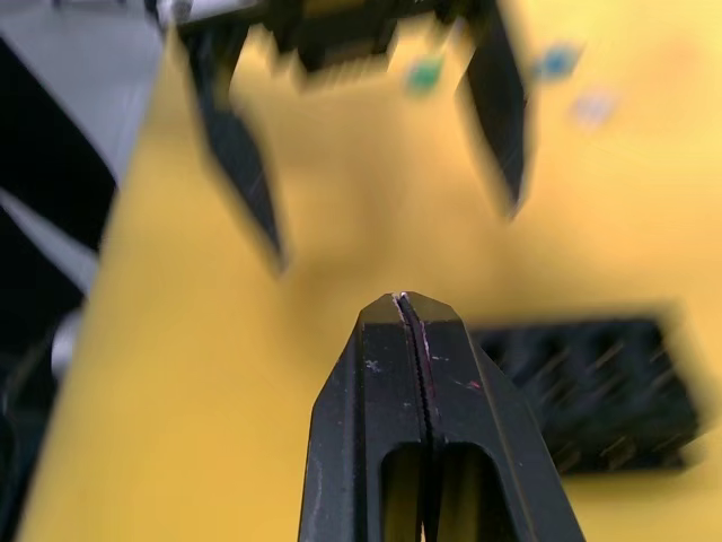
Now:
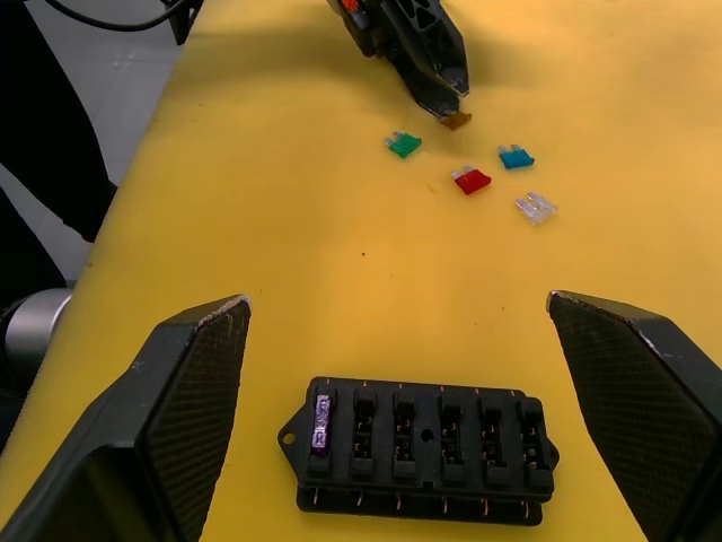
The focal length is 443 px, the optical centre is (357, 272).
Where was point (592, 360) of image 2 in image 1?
on the gripper
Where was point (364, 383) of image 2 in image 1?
hidden
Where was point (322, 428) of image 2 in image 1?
hidden
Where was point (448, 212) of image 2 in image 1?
hidden
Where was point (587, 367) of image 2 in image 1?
on the gripper
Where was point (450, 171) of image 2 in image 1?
hidden
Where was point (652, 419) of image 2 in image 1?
on the gripper
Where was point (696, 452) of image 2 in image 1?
on the gripper
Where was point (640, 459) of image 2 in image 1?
on the gripper
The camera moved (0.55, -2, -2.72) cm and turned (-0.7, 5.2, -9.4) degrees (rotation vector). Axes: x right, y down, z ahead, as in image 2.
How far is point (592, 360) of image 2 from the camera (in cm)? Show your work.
Match in image 1: it moves with the camera, so can't triangulate
Estimated depth ~ 8.7 cm
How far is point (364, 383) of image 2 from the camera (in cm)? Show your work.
Match in image 1: hidden, so can't triangulate
Estimated depth ~ 18.2 cm
